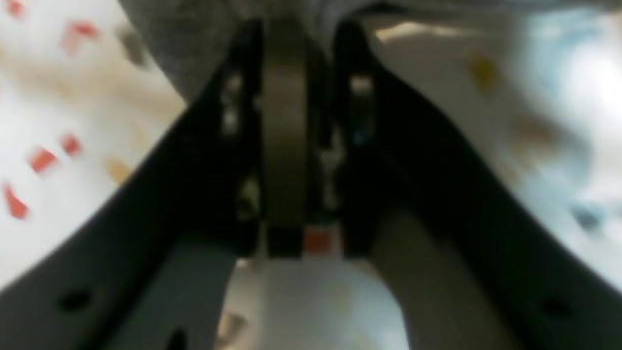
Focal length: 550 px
(1) How far is the point at column 42, row 112 from where the picture was taken (inches)? Round it.
Solution: It's roughly 6 in from the lens.
(2) is the point at column 187, row 300 closer than 2 in to the camera
Solution: Nope
(3) Guess how far the point at column 360, row 68 is from the lens. (in inches) Round it.
Solution: The camera is 4 in from the point at column 360, row 68.
(4) What's the z-distance of the point at column 571, row 100 from the camera (inches)? Round it.
Solution: It's roughly 4 in from the lens.
(5) Depth order question: does the point at column 158, row 282 come after the point at column 574, row 166 going away from the camera?
Solution: Nope
(6) At what distance from the camera does the point at column 190, row 148 appear (inches)? Round it.
Solution: The depth is 3 in.
(7) I'd like to know the distance between the point at column 187, row 300 and the point at column 574, row 166. (in inches) Round it.
Solution: Best guess: 3 in.
